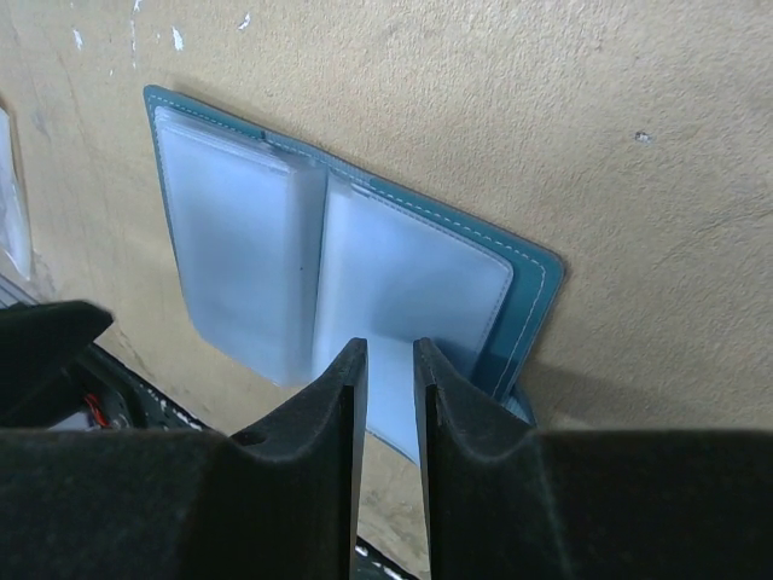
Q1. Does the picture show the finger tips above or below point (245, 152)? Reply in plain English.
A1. The finger tips appear below point (245, 152) in the picture.

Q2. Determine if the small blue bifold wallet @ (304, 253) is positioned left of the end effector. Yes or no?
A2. yes

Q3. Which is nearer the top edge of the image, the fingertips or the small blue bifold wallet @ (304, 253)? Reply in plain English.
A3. The small blue bifold wallet @ (304, 253) is nearer the top of the image than the fingertips.

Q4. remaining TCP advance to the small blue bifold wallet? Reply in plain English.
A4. It's 2.7 centimeters.

